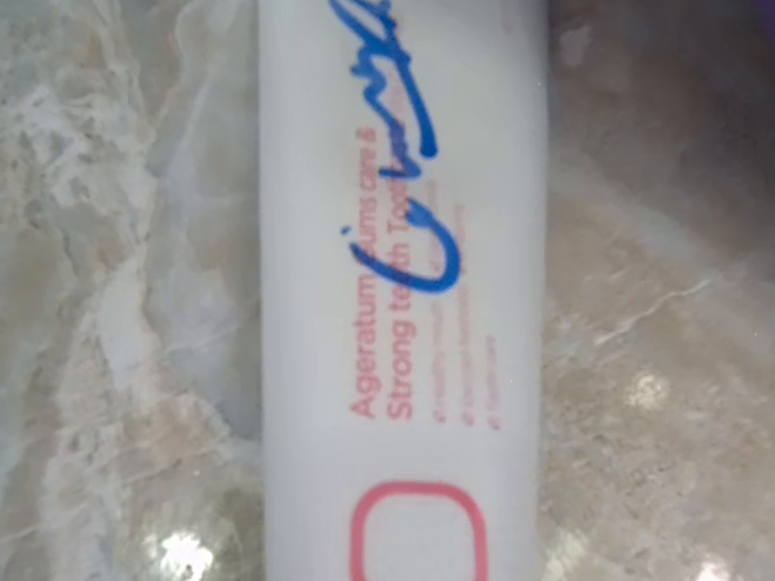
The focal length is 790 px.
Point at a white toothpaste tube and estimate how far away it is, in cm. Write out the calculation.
Location: (403, 0)
Endpoints: (265, 471), (538, 467)
Span in the image = √((538 - 265)² + (471 - 467)²) = 273 px
Real span ≈ 2.9 cm
Depth = focal length · real span / span in the image = 790 · 2.9 / 273 = 8.4 cm
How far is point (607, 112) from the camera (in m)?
0.125
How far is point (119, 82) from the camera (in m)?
0.115
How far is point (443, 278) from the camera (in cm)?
8.6
